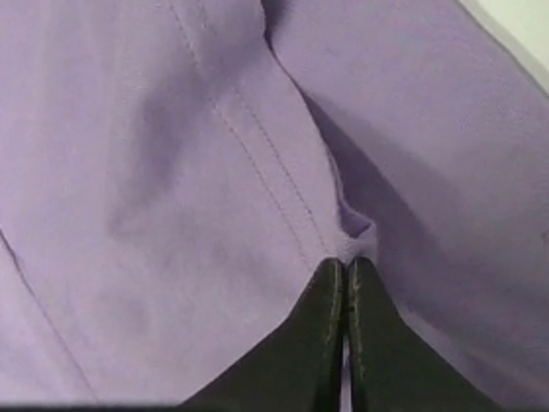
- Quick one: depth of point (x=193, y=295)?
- 8.1 inches
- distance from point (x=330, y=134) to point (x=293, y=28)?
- 1.1 inches
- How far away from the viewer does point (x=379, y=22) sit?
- 6.6 inches
